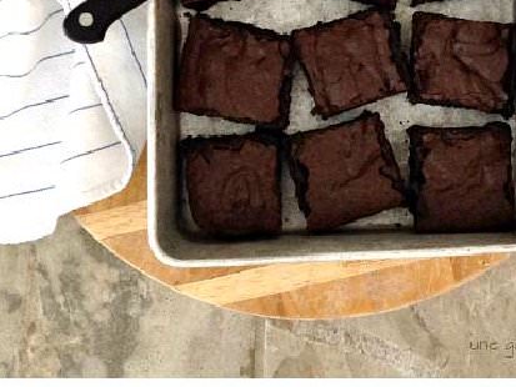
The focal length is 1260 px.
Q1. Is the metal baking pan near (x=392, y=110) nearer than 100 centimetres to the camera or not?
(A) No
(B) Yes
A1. (B)

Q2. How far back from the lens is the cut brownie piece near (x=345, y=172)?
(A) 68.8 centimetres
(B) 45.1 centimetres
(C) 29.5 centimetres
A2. (A)

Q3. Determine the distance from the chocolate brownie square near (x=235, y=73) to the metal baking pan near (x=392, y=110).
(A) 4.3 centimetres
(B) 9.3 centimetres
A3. (B)

